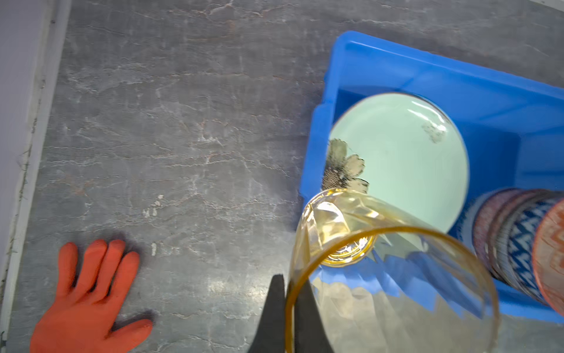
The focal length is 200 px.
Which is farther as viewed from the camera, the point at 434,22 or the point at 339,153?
the point at 434,22

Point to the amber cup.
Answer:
[381, 275]

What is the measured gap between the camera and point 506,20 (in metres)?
0.33

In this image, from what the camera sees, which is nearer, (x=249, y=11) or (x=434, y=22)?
(x=249, y=11)

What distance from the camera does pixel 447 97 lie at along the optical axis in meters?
0.26

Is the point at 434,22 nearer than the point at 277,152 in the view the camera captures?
No

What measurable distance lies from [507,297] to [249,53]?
435mm

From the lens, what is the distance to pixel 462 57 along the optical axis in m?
0.33

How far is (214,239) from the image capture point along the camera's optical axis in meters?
0.29

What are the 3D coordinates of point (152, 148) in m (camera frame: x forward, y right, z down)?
(0.283, -0.191, -0.034)

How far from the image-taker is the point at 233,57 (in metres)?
0.29

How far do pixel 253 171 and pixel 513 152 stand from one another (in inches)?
16.49

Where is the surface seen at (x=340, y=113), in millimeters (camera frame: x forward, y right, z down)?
(297, 82, -83)

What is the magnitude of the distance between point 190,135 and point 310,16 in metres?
0.25

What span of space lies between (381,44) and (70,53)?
1.342 feet

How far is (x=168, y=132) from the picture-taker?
0.28 m

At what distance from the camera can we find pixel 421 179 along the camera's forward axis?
27.1cm

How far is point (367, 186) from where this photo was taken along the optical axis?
26.9 cm
